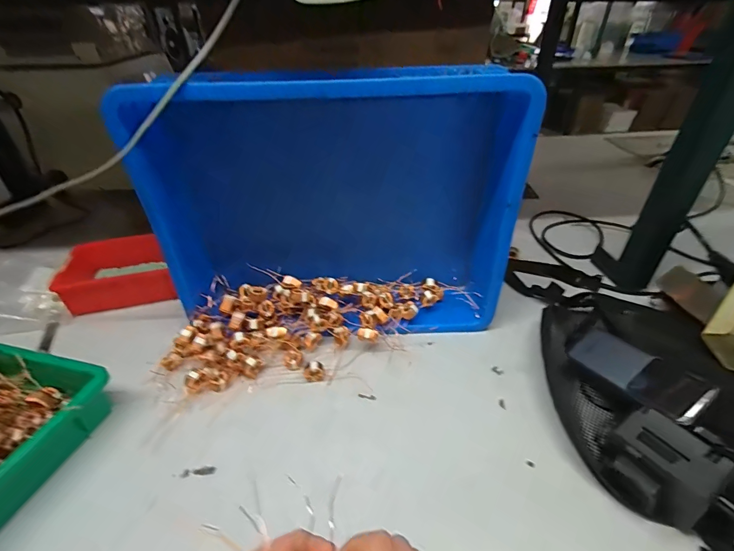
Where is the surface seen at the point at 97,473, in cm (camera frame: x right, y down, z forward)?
(-27.8, 20.5, 37.4)

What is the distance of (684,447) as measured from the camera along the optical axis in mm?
303

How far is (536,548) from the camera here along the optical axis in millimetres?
317

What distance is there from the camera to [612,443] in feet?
1.081

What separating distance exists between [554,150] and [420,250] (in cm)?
100.1

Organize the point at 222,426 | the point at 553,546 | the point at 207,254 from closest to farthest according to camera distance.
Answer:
the point at 553,546 < the point at 222,426 < the point at 207,254

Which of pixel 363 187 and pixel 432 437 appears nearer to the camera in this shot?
pixel 432 437

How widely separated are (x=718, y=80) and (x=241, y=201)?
1.936 ft

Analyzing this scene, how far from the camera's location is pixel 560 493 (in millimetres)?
349

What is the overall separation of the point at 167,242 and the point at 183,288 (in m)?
0.069

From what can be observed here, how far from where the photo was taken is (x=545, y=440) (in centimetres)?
39.0

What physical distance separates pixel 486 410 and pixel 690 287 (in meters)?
0.316

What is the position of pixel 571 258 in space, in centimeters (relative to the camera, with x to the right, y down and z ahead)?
(37.6, -3.1, 66.6)

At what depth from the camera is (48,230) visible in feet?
2.629

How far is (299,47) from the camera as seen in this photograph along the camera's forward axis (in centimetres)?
79.3

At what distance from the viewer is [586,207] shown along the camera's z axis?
124.3 centimetres

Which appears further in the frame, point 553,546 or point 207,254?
point 207,254

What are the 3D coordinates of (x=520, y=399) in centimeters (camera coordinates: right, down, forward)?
(18.4, 14.8, 43.4)

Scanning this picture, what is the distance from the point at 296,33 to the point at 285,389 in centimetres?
73.3

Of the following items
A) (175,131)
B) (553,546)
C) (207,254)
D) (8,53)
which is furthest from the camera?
(8,53)

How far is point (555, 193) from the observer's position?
1.304m

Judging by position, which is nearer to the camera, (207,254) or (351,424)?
(351,424)

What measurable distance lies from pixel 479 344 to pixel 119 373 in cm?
49.2
